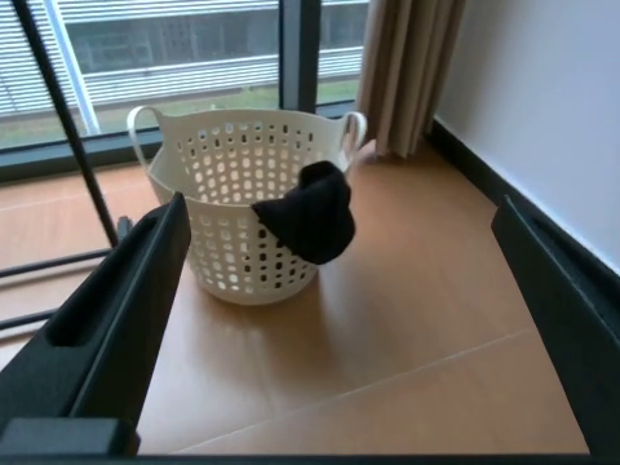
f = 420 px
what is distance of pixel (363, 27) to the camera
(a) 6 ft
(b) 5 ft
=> b
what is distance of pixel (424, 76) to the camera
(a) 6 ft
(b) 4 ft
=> b
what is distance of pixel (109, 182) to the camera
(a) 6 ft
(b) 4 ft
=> b
